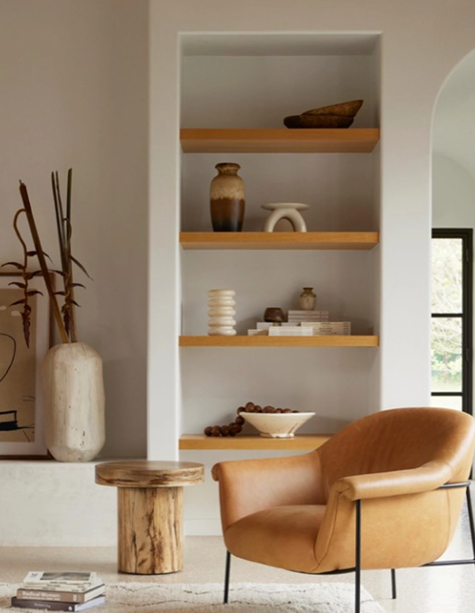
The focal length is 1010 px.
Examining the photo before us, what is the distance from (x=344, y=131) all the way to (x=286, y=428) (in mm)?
1617

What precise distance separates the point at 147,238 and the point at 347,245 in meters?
1.16

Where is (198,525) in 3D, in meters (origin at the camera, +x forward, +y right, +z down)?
(5.56, -0.21, 1.21)

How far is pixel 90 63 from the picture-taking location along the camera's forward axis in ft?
19.4

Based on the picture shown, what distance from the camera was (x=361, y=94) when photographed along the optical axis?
580cm

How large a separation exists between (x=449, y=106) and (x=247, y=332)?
250cm

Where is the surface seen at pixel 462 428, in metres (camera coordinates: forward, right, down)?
(3.69, 0.82, 0.44)

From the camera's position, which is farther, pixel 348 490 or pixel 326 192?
pixel 326 192

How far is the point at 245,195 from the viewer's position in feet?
18.9

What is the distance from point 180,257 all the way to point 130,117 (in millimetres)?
940

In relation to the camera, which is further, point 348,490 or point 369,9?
point 369,9

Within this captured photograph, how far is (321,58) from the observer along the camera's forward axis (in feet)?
19.0

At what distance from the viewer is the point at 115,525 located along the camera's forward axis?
5.31 m

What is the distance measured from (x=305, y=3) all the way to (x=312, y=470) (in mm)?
2644

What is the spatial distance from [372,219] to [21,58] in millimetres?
2239

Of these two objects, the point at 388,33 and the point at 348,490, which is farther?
the point at 388,33

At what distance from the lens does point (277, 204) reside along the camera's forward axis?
5453 mm

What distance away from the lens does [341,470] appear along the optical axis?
13.3 ft

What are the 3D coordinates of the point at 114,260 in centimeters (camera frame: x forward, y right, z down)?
(583, -71, -27)

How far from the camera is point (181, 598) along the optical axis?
4.01 metres

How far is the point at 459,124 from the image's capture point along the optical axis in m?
7.56
